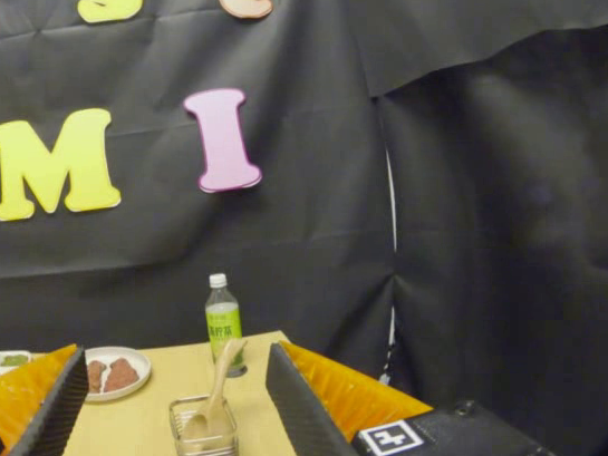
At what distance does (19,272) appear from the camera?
2.306 ft

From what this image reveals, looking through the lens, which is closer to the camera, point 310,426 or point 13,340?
point 310,426

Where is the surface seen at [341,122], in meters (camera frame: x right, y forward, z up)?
(0.126, 0.998, 0.336)

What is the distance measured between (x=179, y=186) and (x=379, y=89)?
2.167 ft

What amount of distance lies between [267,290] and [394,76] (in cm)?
75.4

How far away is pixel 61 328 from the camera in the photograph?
2.501 ft

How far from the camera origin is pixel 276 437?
437mm

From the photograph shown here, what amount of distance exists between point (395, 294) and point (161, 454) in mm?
857

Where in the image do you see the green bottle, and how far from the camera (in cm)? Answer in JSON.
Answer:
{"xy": [221, 324], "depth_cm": 61.6}

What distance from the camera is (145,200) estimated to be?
0.851m

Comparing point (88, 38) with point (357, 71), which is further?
point (357, 71)

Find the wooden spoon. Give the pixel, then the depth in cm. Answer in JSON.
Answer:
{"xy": [215, 398], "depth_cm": 39.3}

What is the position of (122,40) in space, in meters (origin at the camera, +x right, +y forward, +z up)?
(-0.459, 0.776, 0.604)

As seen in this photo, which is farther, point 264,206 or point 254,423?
point 264,206

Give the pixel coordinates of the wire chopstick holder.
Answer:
[204,446]

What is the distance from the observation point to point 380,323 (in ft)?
3.586

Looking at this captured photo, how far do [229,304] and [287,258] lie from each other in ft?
1.201

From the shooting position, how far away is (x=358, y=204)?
1.019 meters

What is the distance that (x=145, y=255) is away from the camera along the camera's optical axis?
2.782 ft

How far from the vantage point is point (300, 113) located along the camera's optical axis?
3.179ft
